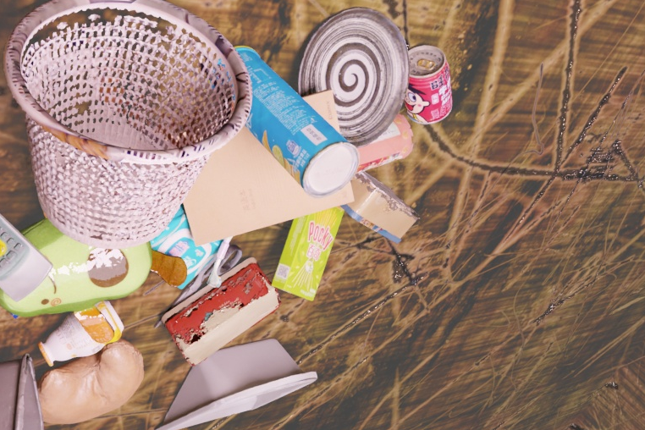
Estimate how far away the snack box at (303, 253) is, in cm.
114.6
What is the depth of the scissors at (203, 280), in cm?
114.2
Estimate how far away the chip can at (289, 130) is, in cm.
85.7
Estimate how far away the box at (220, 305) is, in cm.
115.3
